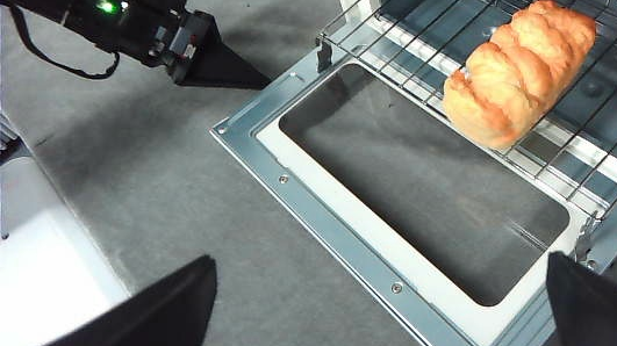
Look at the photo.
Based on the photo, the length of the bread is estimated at 10.8 cm.
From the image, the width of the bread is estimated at 5.6 cm.
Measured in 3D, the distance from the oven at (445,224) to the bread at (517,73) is 13.6 cm.
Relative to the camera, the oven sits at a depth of 39.7 cm.
